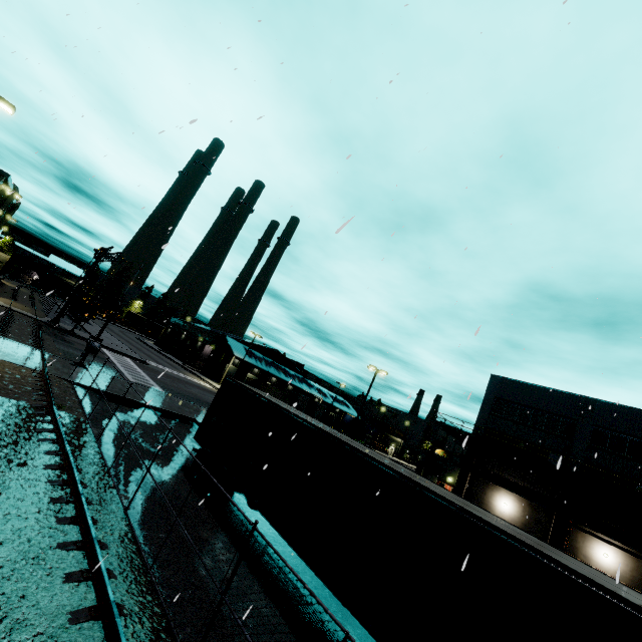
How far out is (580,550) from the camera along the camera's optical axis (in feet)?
82.3

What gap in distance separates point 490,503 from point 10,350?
3768cm

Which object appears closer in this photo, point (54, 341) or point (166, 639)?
point (166, 639)

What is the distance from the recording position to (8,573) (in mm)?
4777

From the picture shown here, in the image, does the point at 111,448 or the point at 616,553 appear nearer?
the point at 111,448

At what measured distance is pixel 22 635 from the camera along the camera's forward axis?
406 centimetres

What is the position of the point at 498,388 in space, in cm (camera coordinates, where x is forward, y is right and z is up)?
(3412, 1882, -720)

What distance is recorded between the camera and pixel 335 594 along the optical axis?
683cm

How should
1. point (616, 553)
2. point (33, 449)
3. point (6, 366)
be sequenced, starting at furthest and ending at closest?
point (616, 553) → point (6, 366) → point (33, 449)

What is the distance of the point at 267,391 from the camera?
186 ft

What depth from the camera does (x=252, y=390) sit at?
12383mm

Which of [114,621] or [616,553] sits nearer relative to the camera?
[114,621]

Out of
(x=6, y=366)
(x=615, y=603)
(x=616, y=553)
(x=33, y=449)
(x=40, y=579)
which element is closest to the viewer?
(x=615, y=603)

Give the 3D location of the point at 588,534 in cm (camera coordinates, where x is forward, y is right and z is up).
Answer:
(2388, 1988, -1585)

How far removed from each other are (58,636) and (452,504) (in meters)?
6.40

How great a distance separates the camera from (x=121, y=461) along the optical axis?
10.3 metres

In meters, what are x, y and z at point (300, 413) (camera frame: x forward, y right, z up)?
(12.05, -0.77, -3.48)

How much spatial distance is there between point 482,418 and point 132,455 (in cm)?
3269

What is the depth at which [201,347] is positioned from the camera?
2454 inches

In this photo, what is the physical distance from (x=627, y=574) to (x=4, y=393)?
3835 cm

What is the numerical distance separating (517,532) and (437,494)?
1.79 m

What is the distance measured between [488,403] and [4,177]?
77304mm

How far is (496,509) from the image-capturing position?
2950cm
